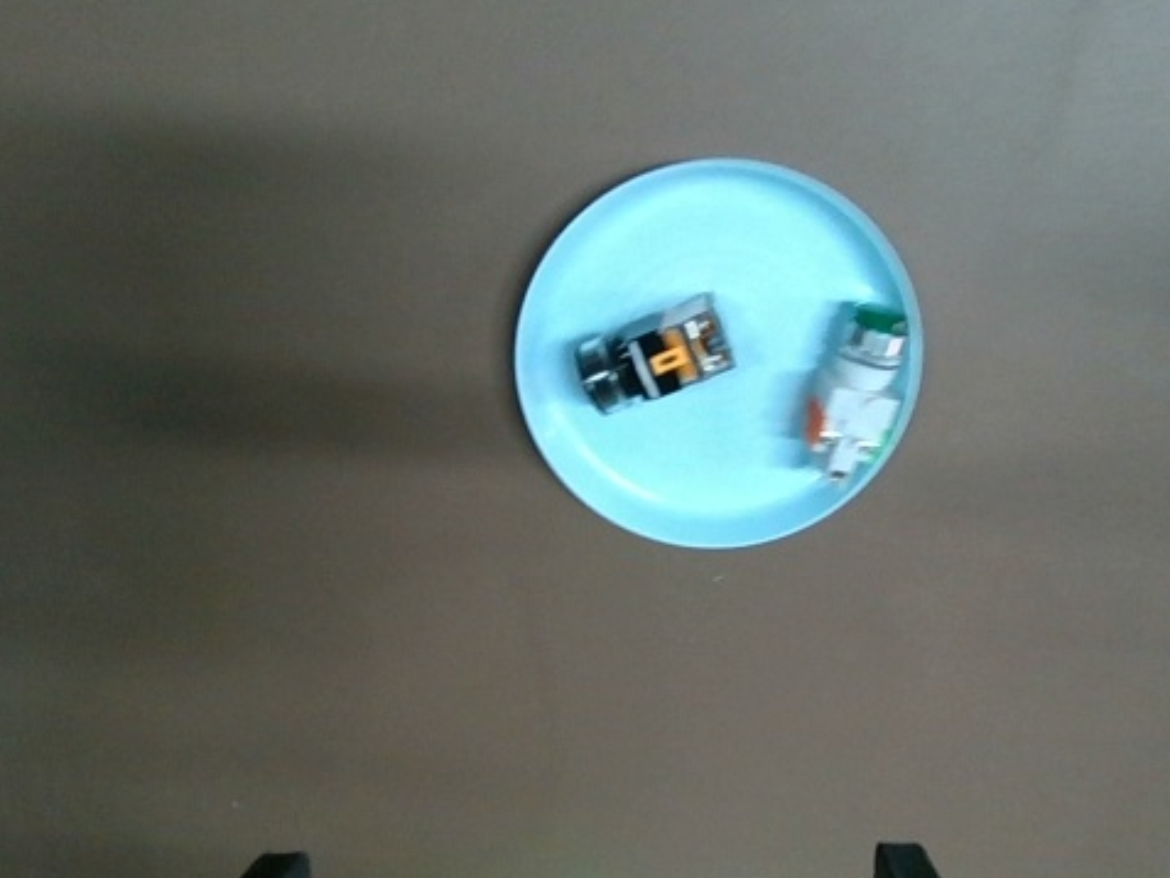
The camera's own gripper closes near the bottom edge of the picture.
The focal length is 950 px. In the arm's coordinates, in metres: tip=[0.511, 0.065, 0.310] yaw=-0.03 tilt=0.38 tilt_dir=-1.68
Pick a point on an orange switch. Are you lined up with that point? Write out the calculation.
Orange switch: pixel (663, 361)
Going straight down, the gripper lands at: (656, 359)
Offset right in the picture ≈ 0.003 m
Offset up in the picture ≈ -0.002 m
Picture right, in the arm's axes = (cos(yaw), sin(yaw)) = (cos(-0.03), sin(-0.03)) = (1.000, -0.030)
Picture up, in the arm's axes = (-sin(yaw), cos(yaw)) = (0.030, 1.000)
Move = offset right × picture right + offset up × picture up = 0.003 × (1.000, -0.030) + (-0.002) × (0.030, 1.000) = (0.003, -0.002) m
New position = tip + move = (0.511, 0.065) + (0.003, -0.002) = (0.514, 0.063) m
Distance to move = √(0.003² + (-0.002)²) = 0.004 m
Lined up (within 0.02 m)? 0.004 < 0.02, so yes
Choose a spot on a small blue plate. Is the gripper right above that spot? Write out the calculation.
Small blue plate: pixel (678, 486)
Going straight down, the gripper lands at: (656, 359)
Offset right in the picture ≈ 0.008 m
Offset up in the picture ≈ -0.077 m
Picture right, in the arm's axes = (cos(yaw), sin(yaw)) = (cos(-0.03), sin(-0.03)) = (1.000, -0.030)
Picture up, in the arm's axes = (-sin(yaw), cos(yaw)) = (0.030, 1.000)
Move = offset right × picture right + offset up × picture up = 0.008 × (1.000, -0.030) + (-0.077) × (0.030, 1.000) = (0.006, -0.077) m
New position = tip + move = (0.511, 0.065) + (0.006, -0.077) = (0.517, -0.012) m
Distance to move = √(0.006² + (-0.077)²) = 0.077 m
Lined up (within 0.02 m)? 0.077 ≥ 0.02, so no
